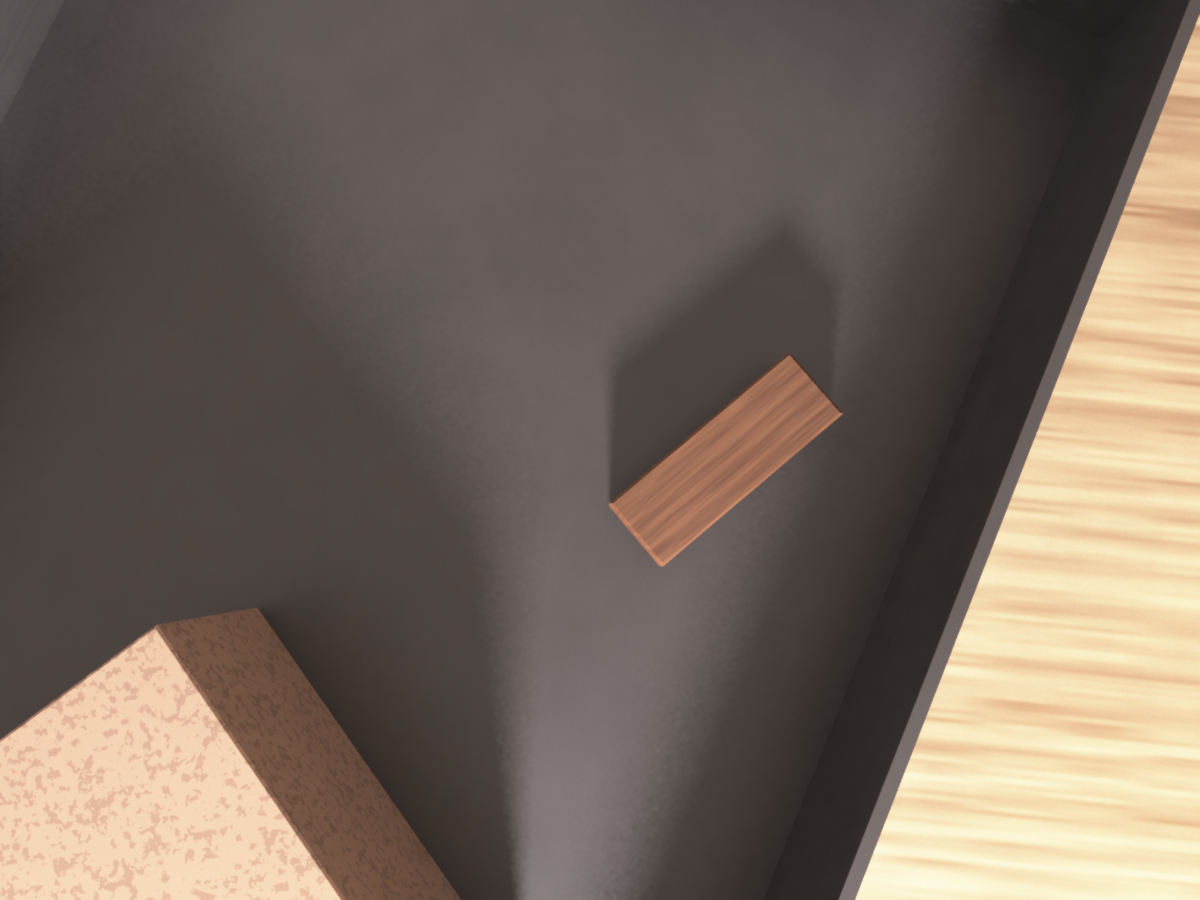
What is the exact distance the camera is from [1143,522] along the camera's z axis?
363 millimetres

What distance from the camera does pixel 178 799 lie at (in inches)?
10.81

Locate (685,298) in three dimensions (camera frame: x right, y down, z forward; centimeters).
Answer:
(3.3, -5.9, 37.1)

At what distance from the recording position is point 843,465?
364 millimetres

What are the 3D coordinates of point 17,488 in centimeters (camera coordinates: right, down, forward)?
(-22.3, 1.5, 36.6)

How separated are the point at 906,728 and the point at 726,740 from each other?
0.087 metres

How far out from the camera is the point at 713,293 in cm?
37.1

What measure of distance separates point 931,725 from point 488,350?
219mm

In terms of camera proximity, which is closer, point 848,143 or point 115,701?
point 115,701

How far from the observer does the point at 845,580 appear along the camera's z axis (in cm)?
35.9

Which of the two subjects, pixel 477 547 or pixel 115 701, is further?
pixel 477 547

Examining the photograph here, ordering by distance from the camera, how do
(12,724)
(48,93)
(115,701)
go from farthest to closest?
(48,93), (12,724), (115,701)

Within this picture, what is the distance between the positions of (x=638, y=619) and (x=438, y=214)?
6.91 inches

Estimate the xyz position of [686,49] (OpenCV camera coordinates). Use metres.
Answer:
(0.035, -0.160, 0.381)

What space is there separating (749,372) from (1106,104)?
159 millimetres

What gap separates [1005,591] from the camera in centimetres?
36.1

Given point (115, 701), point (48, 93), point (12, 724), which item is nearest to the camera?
point (115, 701)

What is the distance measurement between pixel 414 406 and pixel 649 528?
104mm

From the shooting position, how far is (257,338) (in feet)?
1.218

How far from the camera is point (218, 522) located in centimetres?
36.4

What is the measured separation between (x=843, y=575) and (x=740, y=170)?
0.162 m

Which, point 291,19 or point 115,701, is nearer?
point 115,701

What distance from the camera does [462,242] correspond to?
1.228 ft
